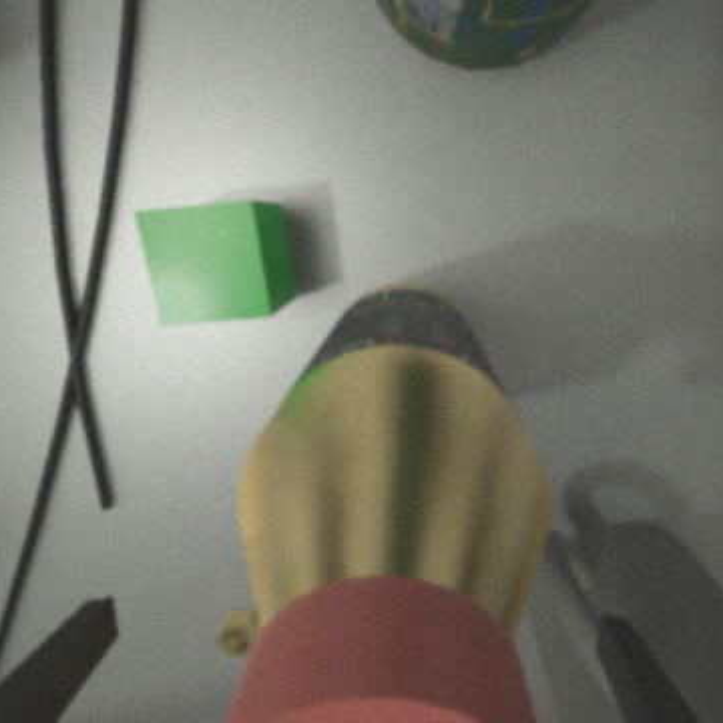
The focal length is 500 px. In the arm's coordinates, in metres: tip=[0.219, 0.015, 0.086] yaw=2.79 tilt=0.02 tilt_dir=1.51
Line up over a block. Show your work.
Block: at (215, 262)
Where the gripper would land: (364, 567)
Offset right in the picture ≈ -0.048 m
Offset up in the picture ≈ 0.057 m
Picture right, in the arm's axes = (cos(yaw), sin(yaw)) = (cos(2.79), sin(2.79)) = (-0.939, 0.344)
Picture up, in the arm's axes = (-sin(yaw), cos(yaw)) = (-0.344, -0.939)
Move = offset right × picture right + offset up × picture up = -0.048 × (-0.939, 0.344) + 0.057 × (-0.344, -0.939) = (0.025, -0.070) m
Target = tip + move = (0.219, 0.015) + (0.025, -0.070) = (0.244, -0.055) m
Length of the move = √(0.025² + (-0.070)²) = 0.074 m
Lined up before moving (within 0.02 m)? 0.074 ≥ 0.02, so no
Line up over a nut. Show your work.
Nut: at (233, 639)
Where the gripper would land: (364, 567)
Offset right in the picture ≈ -0.063 m
Offset up in the picture ≈ -0.107 m
Picture right, in the arm's axes = (cos(yaw), sin(yaw)) = (cos(2.79), sin(2.79)) = (-0.939, 0.344)
Picture up, in the arm's axes = (-sin(yaw), cos(yaw)) = (-0.344, -0.939)
Move = offset right × picture right + offset up × picture up = -0.063 × (-0.939, 0.344) + (-0.107) × (-0.344, -0.939) = (0.096, 0.079) m
Target = tip + move = (0.219, 0.015) + (0.096, 0.079) = (0.315, 0.094) m
Length of the move = √(0.096² + 0.079²) = 0.124 m
Lined up before moving (within 0.02 m)? 0.124 ≥ 0.02, so no
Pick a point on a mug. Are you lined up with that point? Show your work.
Mug: at (667, 621)
Where the gripper would land: (364, 567)
Offset right in the picture ≈ 0.090 m
Offset up in the picture ≈ -0.046 m
Picture right, in the arm's axes = (cos(yaw), sin(yaw)) = (cos(2.79), sin(2.79)) = (-0.939, 0.344)
Picture up, in the arm's axes = (-sin(yaw), cos(yaw)) = (-0.344, -0.939)
Move = offset right × picture right + offset up × picture up = 0.090 × (-0.939, 0.344) + (-0.046) × (-0.344, -0.939) = (-0.069, 0.074) m
Target = tip + move = (0.219, 0.015) + (-0.069, 0.074) = (0.150, 0.089) m
Length of the move = √((-0.069)² + 0.074²) = 0.101 m
Lined up (within 0.02 m)? 0.101 ≥ 0.02, so no
